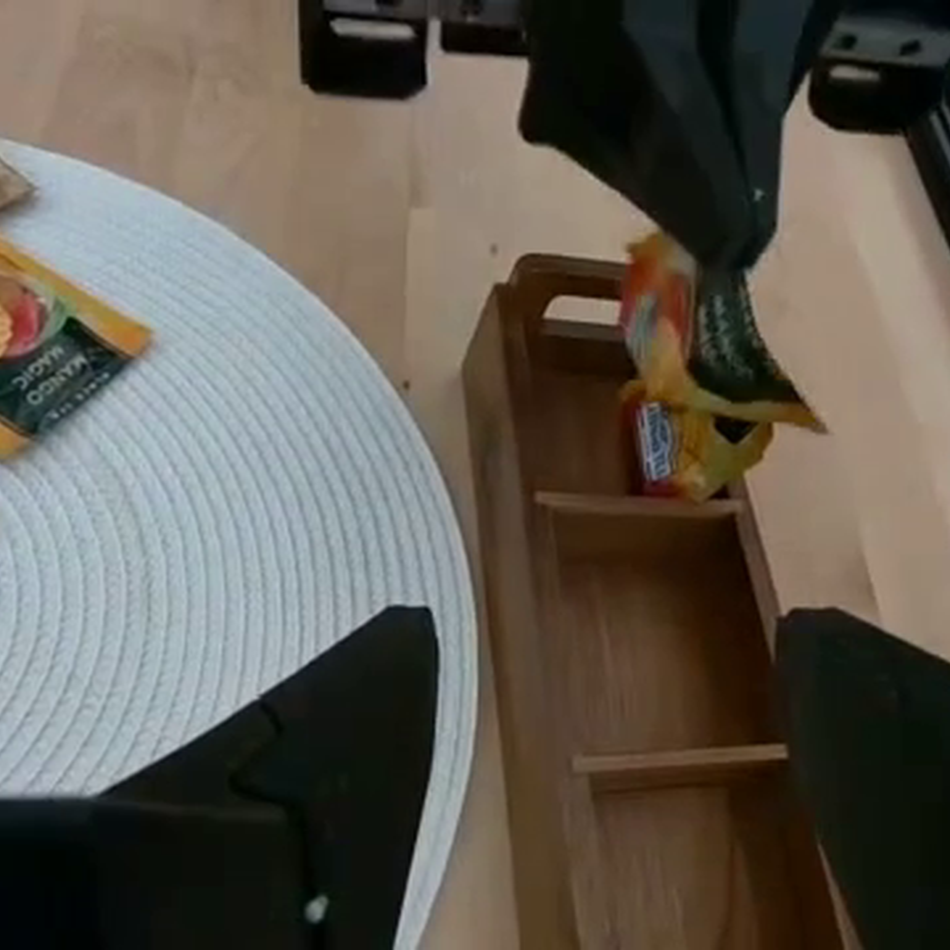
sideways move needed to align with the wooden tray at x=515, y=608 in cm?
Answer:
1.4cm to the left
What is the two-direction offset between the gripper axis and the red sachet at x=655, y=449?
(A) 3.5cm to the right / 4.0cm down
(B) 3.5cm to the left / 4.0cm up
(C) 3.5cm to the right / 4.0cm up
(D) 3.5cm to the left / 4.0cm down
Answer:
(A) 3.5cm to the right / 4.0cm down
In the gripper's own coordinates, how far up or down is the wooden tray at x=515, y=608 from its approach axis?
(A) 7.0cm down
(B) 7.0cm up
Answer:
(A) 7.0cm down
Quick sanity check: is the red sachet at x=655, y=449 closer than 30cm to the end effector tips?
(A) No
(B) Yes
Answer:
(B) Yes
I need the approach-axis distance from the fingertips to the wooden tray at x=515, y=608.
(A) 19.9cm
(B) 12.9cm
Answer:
(B) 12.9cm
